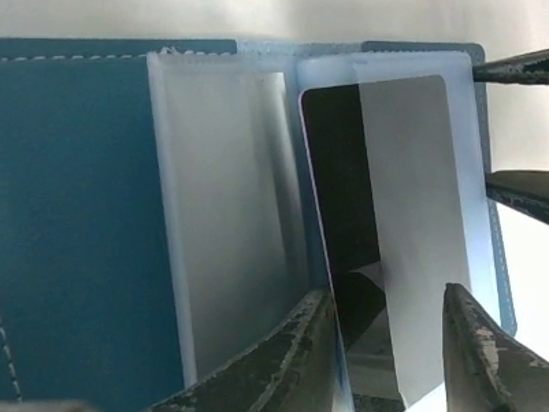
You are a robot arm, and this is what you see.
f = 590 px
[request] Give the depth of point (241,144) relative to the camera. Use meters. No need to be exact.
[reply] 0.14 m.
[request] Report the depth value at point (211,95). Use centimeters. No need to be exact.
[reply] That's 13 cm.
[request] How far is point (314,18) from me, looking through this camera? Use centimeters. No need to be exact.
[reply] That's 15 cm.
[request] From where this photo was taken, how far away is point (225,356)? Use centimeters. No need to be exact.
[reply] Depth: 14 cm.
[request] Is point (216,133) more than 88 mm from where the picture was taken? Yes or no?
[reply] Yes
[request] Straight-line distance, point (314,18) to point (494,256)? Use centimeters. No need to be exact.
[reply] Looks like 11 cm.
